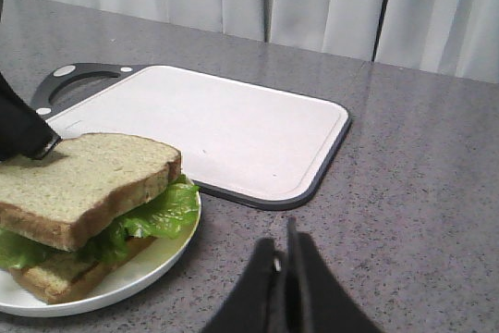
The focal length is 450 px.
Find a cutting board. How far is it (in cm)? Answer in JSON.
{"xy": [257, 145], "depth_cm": 49.6}
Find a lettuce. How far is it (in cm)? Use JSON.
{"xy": [169, 216], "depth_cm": 32.9}
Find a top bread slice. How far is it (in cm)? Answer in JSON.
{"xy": [60, 199], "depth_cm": 28.8}
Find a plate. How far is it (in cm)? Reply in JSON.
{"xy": [5, 296], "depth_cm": 30.5}
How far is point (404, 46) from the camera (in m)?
0.763
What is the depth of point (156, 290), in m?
0.323
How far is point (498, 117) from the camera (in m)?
0.624
